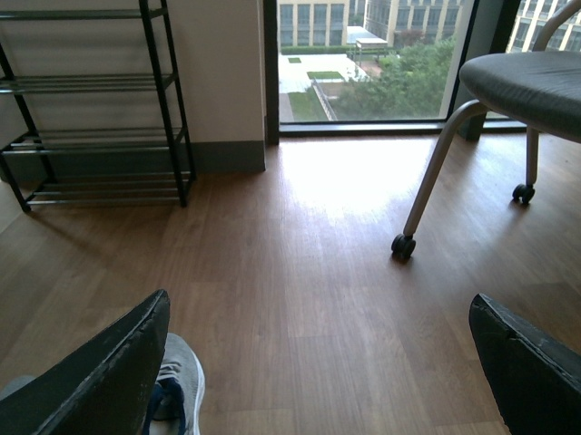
Relative to the camera, the spot at (502, 186) sits at a depth of 48.5 inches.
Along the camera's viewing axis, the spot at (17, 406) is 2.3 inches out.
The spot at (17, 406) and the spot at (502, 186) are 55.6 inches apart.
The z-distance from the camera to the spot at (425, 391) is 23.9 inches.
The spot at (173, 78) has a depth from the camera of 42.2 inches.
The depth of the spot at (225, 207) is 44.2 inches.
From where the picture was taken, the spot at (329, 187) is about 48.7 inches away.
